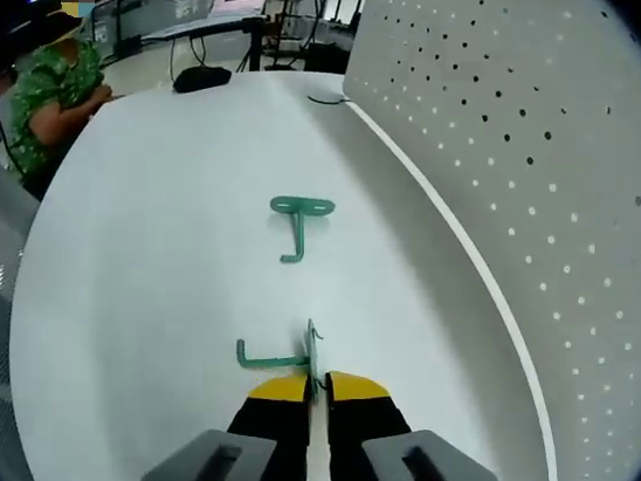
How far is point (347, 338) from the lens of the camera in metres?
0.134

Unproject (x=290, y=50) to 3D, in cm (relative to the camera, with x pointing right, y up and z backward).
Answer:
(-46.8, 309.3, -312.3)

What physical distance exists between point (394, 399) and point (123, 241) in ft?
0.694

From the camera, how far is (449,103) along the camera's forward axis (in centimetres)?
17.7

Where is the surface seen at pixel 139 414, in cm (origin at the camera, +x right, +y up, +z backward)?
(-9.9, -9.2, -8.1)

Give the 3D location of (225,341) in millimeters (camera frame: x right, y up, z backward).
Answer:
(-52, -54, -120)

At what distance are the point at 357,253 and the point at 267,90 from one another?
0.310 m

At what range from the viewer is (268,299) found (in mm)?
140

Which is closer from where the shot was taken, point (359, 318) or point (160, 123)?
point (359, 318)

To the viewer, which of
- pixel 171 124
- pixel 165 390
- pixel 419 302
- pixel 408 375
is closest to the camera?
pixel 165 390

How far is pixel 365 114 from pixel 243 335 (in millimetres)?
328

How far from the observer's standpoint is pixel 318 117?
0.949 feet

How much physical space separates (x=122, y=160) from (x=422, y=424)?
13.63 inches

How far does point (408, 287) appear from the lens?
0.162 meters

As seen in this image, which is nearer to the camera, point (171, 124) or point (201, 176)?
point (201, 176)

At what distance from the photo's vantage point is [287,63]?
279.0 centimetres

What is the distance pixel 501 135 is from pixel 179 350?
26.1 cm

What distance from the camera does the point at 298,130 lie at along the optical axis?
259 millimetres

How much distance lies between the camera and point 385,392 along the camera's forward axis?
0.256ft

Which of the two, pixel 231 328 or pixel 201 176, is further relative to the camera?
pixel 201 176

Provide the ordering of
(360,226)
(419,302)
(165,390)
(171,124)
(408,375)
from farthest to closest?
1. (171,124)
2. (360,226)
3. (419,302)
4. (408,375)
5. (165,390)

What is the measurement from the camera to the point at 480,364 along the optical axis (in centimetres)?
13.4

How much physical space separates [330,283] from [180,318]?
0.310 feet
